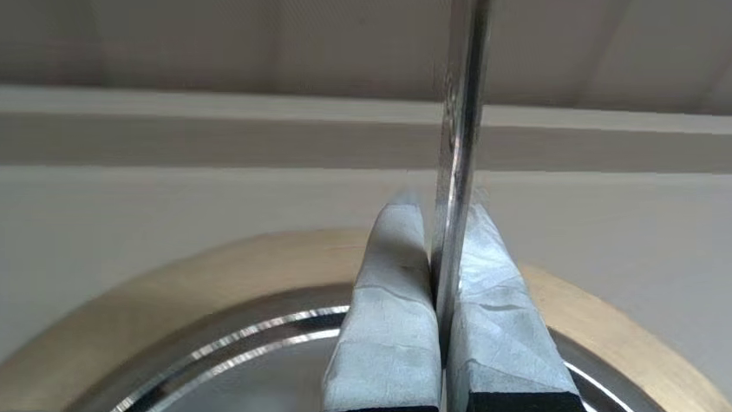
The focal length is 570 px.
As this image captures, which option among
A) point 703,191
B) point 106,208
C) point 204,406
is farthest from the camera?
point 703,191

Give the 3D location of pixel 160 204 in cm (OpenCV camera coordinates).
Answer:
(-9.0, 0.0, 25.1)

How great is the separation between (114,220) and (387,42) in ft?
0.50

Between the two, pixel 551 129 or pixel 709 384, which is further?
pixel 551 129

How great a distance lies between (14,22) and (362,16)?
15.5cm

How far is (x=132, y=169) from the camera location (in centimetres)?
26.1

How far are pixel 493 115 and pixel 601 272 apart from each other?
9.2 centimetres

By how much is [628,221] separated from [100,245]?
9.89 inches

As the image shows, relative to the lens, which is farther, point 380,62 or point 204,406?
point 380,62

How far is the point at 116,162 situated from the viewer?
0.26 m

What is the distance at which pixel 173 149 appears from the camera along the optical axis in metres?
0.26

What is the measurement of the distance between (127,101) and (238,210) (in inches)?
2.55

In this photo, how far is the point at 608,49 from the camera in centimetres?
30.8

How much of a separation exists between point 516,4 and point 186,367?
0.23 meters

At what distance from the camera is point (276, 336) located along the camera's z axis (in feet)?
0.67

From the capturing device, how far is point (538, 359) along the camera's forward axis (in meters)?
0.08

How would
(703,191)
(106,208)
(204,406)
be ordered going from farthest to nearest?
1. (703,191)
2. (106,208)
3. (204,406)

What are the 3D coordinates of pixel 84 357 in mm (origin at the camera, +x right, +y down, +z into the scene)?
(-94, 51, 188)

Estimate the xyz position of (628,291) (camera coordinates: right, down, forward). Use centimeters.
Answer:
(12.2, 4.0, 25.8)

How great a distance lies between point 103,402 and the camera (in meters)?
0.17

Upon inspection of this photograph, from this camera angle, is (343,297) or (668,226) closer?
(343,297)

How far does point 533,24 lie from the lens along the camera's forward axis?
29.1 cm

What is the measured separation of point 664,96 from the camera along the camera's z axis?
335 millimetres
